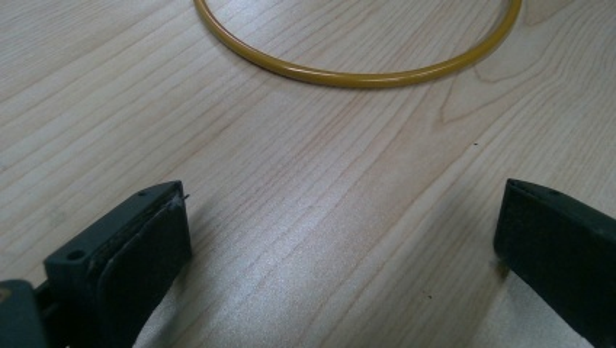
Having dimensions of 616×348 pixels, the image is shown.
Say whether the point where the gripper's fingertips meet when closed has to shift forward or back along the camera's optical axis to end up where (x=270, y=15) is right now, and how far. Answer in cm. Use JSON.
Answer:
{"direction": "forward", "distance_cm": 2.8}

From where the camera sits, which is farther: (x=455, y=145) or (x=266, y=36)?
(x=266, y=36)

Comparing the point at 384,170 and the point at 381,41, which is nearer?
the point at 384,170

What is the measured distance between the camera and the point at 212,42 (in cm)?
13.5

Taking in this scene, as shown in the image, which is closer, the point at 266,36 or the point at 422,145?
the point at 422,145

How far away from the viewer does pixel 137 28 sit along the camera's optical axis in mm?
140

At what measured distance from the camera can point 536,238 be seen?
68mm

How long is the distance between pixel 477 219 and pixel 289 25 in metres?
0.11

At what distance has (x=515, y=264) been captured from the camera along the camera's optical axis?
7.5 cm

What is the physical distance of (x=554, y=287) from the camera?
0.07 metres

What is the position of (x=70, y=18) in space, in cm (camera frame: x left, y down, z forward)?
(10.9, -7.2, 14.3)

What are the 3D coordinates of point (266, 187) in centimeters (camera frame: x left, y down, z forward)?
(1.4, 0.4, 10.4)

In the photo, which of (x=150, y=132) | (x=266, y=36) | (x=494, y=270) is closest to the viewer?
(x=494, y=270)

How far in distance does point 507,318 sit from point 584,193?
51mm

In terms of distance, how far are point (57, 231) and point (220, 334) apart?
0.204 feet

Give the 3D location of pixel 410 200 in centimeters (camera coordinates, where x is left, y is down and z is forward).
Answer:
(-3.3, 0.8, 10.1)

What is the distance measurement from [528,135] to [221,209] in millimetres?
109

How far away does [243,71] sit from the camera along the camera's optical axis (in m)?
0.13

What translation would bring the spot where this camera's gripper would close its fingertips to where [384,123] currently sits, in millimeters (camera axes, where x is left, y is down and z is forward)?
(-18, -26, 1)

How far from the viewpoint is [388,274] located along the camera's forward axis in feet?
0.30

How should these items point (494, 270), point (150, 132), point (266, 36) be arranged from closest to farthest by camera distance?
point (494, 270), point (150, 132), point (266, 36)

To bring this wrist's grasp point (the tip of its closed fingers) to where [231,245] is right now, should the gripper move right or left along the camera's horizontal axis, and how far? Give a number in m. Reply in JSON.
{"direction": "left", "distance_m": 0.033}

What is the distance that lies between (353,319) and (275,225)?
0.04 m

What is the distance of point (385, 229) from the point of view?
9.7 centimetres

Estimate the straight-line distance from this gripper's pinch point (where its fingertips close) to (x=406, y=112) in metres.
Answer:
0.04

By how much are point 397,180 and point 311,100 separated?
0.04 metres

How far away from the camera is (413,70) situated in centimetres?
12.1
